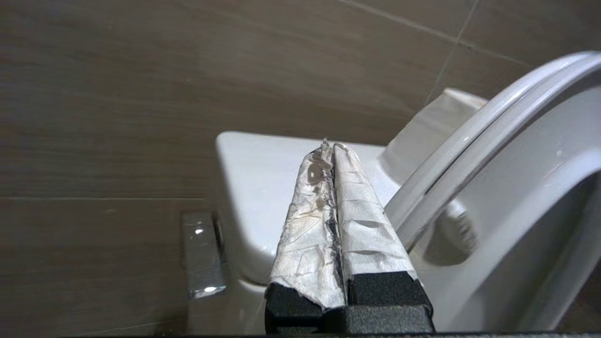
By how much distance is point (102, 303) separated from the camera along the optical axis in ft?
1.739

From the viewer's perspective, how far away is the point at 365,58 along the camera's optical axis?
44.8 cm

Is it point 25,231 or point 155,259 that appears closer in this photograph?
point 25,231

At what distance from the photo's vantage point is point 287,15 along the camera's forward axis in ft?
1.220

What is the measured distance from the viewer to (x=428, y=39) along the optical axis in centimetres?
47.1

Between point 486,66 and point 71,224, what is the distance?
72.2 centimetres

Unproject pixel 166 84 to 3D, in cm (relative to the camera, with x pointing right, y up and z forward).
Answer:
(-16.5, 10.9, 36.6)

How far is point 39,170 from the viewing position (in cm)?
36.2

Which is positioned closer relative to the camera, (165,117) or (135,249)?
(165,117)

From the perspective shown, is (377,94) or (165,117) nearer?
(165,117)

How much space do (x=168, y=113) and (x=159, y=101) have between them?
19mm

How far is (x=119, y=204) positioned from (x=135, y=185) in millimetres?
40

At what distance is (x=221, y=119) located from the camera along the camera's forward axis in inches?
16.50

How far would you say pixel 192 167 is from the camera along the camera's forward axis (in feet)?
1.454

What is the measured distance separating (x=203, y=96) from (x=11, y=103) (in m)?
0.196

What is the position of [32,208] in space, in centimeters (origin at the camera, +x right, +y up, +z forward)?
(-34.7, -4.4, 38.4)

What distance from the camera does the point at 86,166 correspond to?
382 mm

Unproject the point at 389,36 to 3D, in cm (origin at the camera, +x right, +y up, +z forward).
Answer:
(12.5, 20.1, 44.1)

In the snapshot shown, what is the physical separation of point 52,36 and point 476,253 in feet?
1.355

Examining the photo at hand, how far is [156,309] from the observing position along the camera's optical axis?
0.589 metres

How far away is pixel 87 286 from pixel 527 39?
2.888 ft
